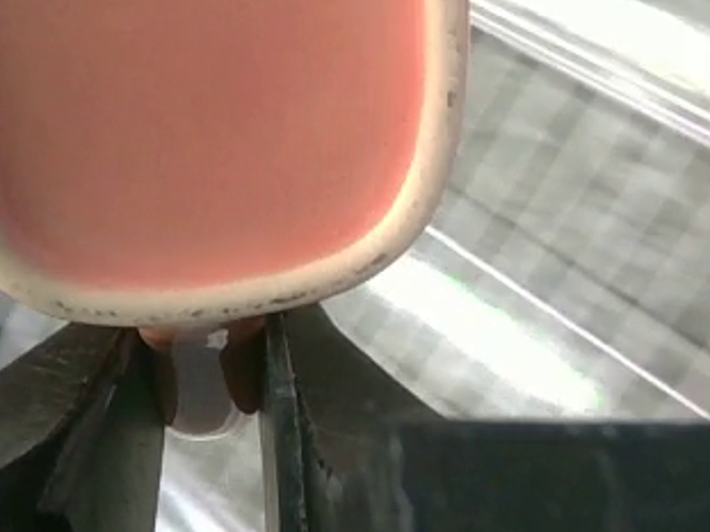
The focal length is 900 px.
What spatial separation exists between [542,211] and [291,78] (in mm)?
336

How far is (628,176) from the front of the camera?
39.3 centimetres

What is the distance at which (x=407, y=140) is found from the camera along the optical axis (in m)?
0.094

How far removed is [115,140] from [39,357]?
27 mm

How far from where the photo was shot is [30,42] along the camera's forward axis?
0.251 ft

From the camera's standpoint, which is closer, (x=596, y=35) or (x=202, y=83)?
(x=202, y=83)

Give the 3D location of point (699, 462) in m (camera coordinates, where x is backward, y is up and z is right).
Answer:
(-0.036, -0.007, 0.013)

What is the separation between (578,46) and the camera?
399mm

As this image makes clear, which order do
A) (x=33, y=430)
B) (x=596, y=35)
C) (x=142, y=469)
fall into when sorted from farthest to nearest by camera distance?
(x=596, y=35), (x=142, y=469), (x=33, y=430)

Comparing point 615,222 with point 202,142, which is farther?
point 615,222

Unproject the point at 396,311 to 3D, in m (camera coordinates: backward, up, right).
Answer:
(-0.443, -0.021, 0.019)

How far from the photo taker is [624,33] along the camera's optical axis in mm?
391

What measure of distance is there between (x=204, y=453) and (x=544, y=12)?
0.287 metres

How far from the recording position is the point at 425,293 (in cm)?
43.6

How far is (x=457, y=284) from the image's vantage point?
1.406 feet

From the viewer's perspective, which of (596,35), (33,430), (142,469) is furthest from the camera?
(596,35)

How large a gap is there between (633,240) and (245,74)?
334 millimetres

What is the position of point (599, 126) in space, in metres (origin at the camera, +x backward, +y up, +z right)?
(-0.397, 0.061, 0.104)

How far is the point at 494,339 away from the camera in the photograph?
1.384 ft

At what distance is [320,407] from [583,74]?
1.130 ft

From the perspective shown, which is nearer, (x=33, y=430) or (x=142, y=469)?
(x=33, y=430)

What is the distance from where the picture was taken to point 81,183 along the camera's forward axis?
84 millimetres

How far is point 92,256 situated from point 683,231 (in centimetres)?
33.7
